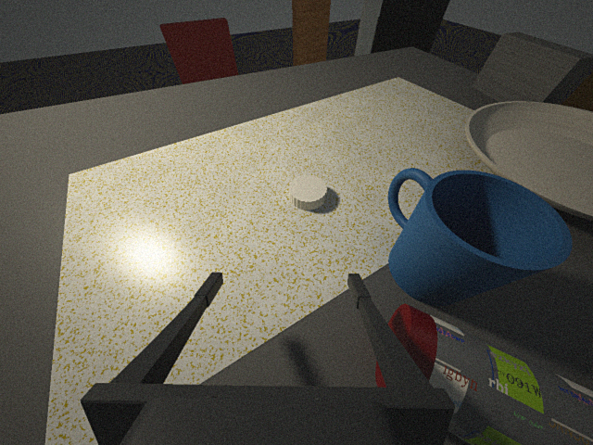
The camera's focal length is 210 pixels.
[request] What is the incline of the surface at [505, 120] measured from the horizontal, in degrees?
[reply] Approx. 28 degrees.
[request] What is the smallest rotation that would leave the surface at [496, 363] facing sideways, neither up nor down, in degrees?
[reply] Approx. 71 degrees.
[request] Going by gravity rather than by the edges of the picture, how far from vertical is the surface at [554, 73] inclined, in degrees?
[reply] Approx. 0 degrees.
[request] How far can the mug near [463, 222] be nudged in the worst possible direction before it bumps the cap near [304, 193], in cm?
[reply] Approx. 6.8 centimetres.
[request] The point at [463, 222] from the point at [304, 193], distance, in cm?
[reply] Approx. 15.7 centimetres.
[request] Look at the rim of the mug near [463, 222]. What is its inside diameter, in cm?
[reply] Approx. 7.2 centimetres.
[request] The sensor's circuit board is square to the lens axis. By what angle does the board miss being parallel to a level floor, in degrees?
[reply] Approx. 36 degrees.
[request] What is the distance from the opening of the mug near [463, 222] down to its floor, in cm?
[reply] Approx. 8.7 centimetres.
